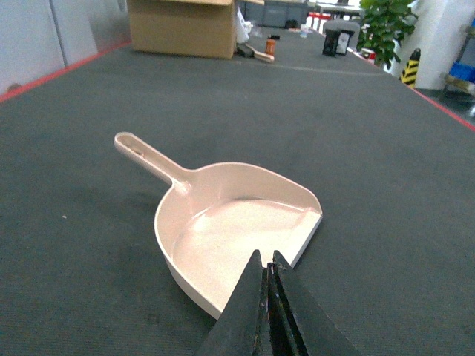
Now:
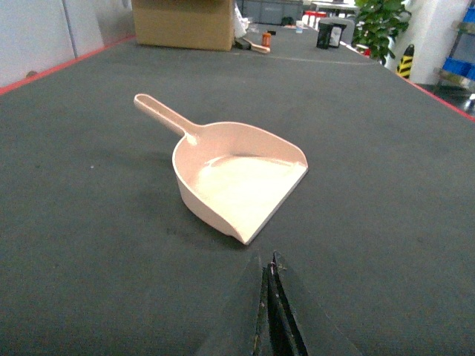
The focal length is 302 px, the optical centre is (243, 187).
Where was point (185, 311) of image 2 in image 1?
out of view
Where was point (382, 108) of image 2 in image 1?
[399, 131]
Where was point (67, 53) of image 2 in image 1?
[56, 61]
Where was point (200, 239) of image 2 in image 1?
[190, 332]
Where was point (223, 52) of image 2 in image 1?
[224, 60]
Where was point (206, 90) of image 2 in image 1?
[205, 107]
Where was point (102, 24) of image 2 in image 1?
[95, 29]
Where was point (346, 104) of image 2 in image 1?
[359, 125]
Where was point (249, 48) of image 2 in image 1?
[251, 56]
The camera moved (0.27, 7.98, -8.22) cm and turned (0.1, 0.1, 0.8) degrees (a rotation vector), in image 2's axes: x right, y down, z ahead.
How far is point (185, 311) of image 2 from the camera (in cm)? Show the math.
Same point in image 1: out of view, so can't triangulate
Estimated depth ≈ 30.0 cm
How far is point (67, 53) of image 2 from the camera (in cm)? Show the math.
Same point in image 1: (56, 61)
Lens distortion: small
With the camera's turn undone = (56, 61) rotated by (-0.1, -0.1, -0.8) degrees = (54, 64)
Shift in x = 54 - 67 = -13 px
Pixels from centre = 54 - 243 = -189 px
Depth = (focal length * move right - pixels from centre * move ahead) / shift = (302 * 0.27 - (-189) * (-8.22)) / (-13) = (81.54 - 1553.58) / (-13) = -1472.04 / (-13) = 113.2 cm
